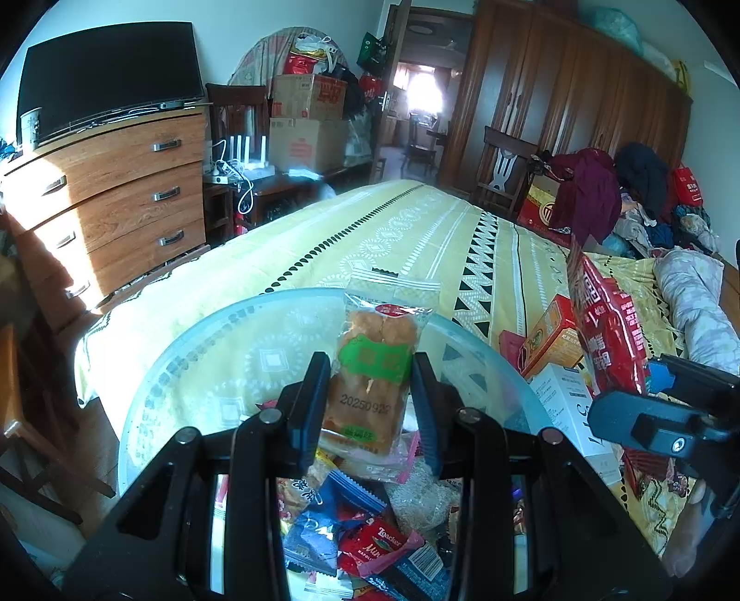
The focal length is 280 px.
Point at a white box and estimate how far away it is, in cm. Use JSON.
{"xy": [564, 395], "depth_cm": 22.4}
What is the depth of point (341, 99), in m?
1.456
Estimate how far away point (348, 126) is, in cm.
161.8
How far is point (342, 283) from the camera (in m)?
0.512
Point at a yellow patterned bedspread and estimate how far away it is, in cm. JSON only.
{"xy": [499, 274], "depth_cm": 70.0}
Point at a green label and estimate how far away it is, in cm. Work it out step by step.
Location: (363, 358)
Edges: (370, 377), (378, 342)
Span in pixels = √((378 − 370)² + (377 − 342)²) = 36 px
Physical span ≈ 1.5 cm
Depth = focal length × physical span ÷ span in pixels = 280 × 1.5 ÷ 36 = 11.7 cm
